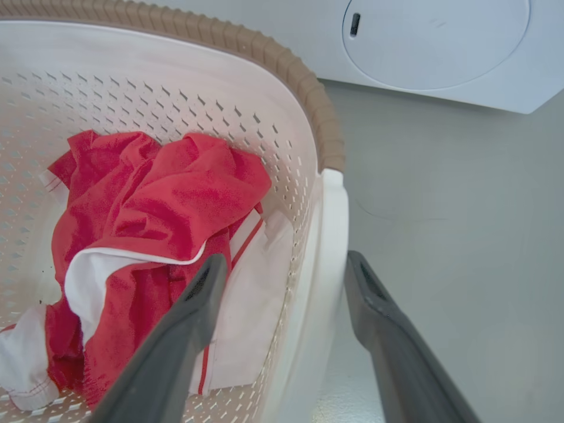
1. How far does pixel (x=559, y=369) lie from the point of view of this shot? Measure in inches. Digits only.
8.8
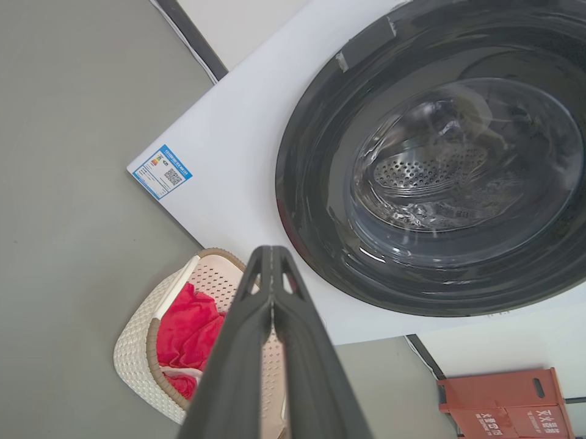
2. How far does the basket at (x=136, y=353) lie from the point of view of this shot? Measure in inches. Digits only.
15.1
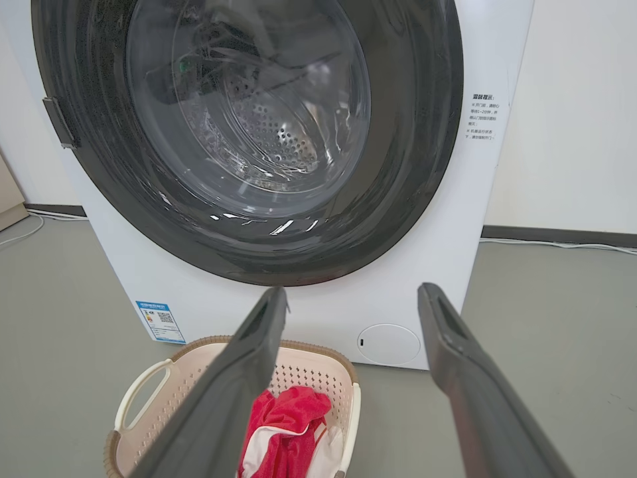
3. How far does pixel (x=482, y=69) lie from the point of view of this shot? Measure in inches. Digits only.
13.7
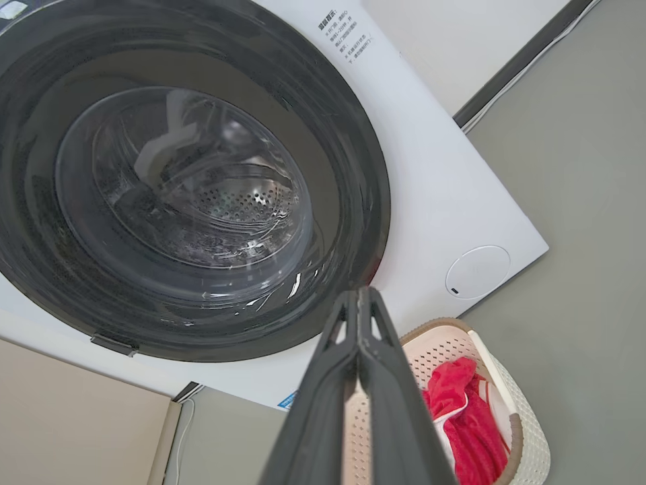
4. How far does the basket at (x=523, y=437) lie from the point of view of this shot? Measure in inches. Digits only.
11.5
